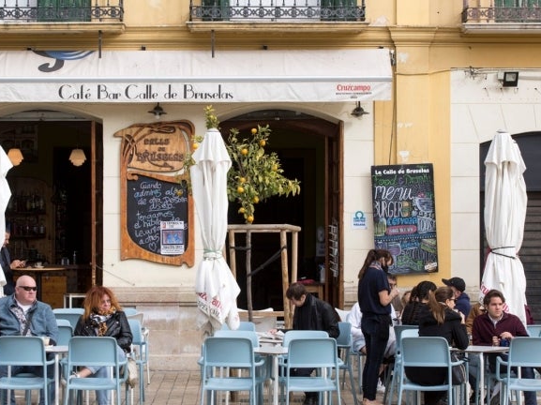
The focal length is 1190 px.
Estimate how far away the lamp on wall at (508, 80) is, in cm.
1715.6
